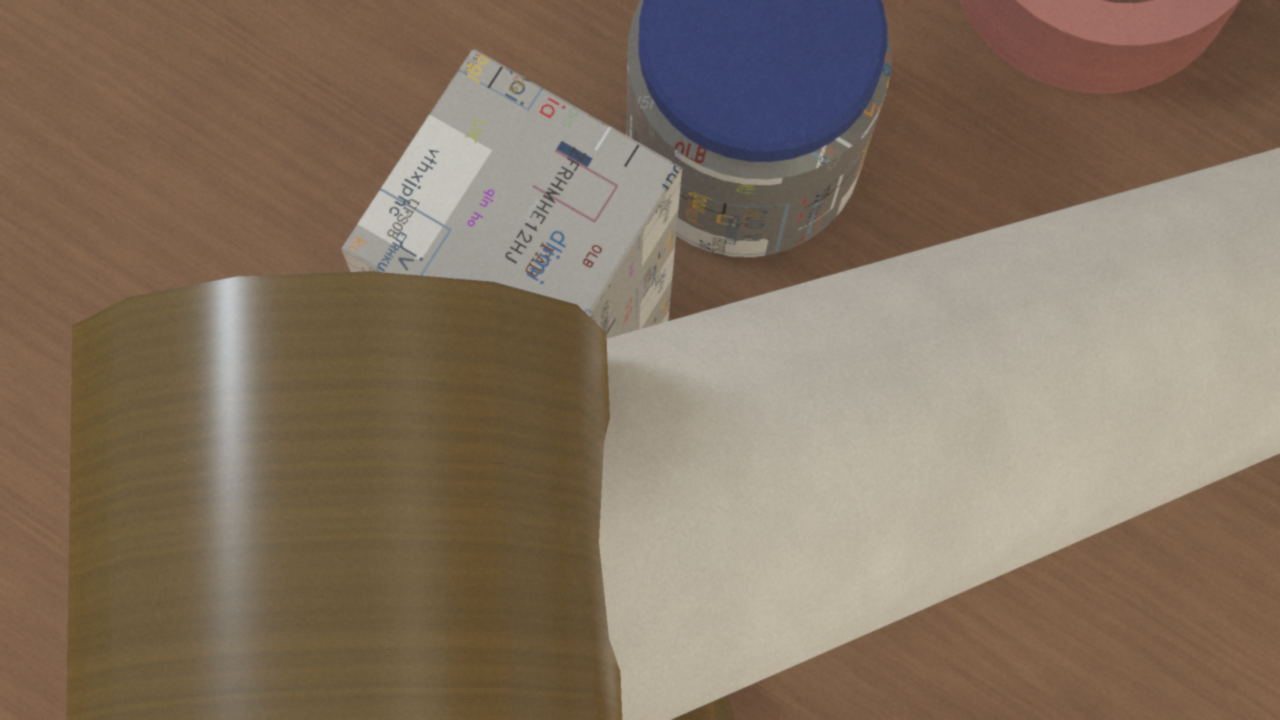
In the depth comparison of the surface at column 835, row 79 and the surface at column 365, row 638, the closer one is the surface at column 365, row 638.
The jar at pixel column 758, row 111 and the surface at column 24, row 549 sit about 30.0cm from each other.
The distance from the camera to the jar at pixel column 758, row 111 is 71.3cm.
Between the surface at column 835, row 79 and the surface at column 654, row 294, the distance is 8.9cm.
